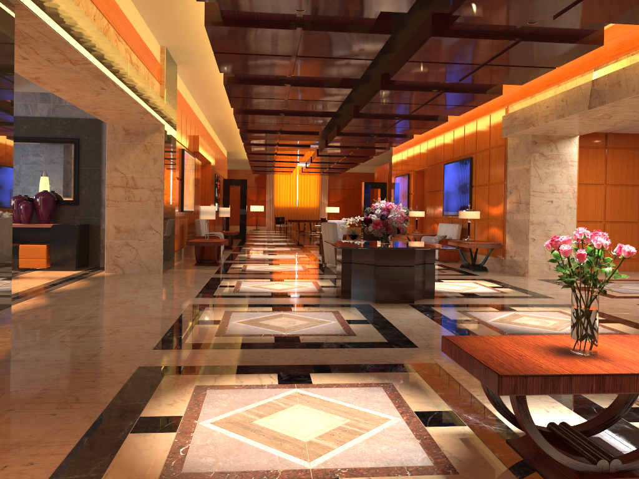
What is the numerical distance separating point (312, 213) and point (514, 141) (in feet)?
78.6

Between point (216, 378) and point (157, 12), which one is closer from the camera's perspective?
point (216, 378)

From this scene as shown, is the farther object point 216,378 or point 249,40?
point 249,40

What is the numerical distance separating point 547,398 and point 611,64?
6359mm

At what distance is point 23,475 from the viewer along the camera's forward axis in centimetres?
243

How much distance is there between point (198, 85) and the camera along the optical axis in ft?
43.7

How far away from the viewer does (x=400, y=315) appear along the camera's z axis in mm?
6380

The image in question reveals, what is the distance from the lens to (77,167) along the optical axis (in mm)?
11017

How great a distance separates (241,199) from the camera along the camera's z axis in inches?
904

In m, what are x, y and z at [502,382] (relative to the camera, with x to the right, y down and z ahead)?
(0.74, 0.66, 2.23)

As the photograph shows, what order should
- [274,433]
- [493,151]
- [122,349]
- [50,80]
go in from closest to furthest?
[274,433] → [122,349] → [50,80] → [493,151]

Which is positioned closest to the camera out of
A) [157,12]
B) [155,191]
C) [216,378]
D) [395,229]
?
[216,378]

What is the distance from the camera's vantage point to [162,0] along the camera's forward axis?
313 inches

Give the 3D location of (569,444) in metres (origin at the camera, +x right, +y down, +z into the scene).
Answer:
(1.20, 1.09, 2.65)

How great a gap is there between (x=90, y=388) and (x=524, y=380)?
9.04 ft

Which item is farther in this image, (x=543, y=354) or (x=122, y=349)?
(x=122, y=349)

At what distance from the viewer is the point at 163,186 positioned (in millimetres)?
10197

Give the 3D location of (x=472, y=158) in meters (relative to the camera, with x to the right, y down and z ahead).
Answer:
(3.70, -1.44, 13.40)

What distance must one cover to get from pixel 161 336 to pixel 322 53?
166 inches

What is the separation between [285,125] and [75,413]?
424 inches

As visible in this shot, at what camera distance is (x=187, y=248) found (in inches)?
559

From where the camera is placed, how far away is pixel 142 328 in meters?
5.48

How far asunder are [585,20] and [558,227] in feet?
18.2
